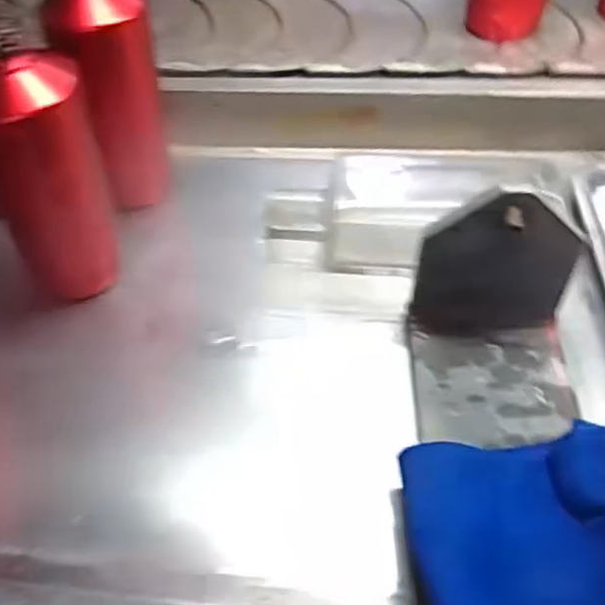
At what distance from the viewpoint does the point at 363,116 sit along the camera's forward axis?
0.641 meters

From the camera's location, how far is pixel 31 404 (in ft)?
1.856

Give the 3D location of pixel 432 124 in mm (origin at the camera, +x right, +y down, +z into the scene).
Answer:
(118, -165, 639)

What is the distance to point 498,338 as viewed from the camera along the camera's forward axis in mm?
493

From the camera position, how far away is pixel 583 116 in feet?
2.135

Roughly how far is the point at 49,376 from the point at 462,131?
0.431 metres

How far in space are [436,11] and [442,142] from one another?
0.196 m

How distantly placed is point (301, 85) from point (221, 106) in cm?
8.1

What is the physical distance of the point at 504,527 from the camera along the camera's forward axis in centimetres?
38.0

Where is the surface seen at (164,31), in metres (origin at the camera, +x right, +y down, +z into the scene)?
(-0.155, -0.305, 0.736)

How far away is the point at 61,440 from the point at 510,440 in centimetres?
35.9

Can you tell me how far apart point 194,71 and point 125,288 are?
0.241 meters

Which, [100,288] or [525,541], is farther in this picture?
[100,288]

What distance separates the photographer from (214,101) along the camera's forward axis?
26.13 inches

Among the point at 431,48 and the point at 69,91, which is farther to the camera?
the point at 431,48

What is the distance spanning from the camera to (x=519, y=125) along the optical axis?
63.8 cm

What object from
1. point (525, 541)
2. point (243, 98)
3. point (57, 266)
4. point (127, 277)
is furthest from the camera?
point (243, 98)

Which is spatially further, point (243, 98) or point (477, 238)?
point (243, 98)

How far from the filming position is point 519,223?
1.360 feet

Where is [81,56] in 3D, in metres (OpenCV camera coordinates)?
(-0.163, -0.182, 0.479)

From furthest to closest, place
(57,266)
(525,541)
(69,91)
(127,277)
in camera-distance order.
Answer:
(127,277) > (57,266) > (69,91) > (525,541)

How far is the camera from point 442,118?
2.086ft

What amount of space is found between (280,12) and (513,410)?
0.511 m
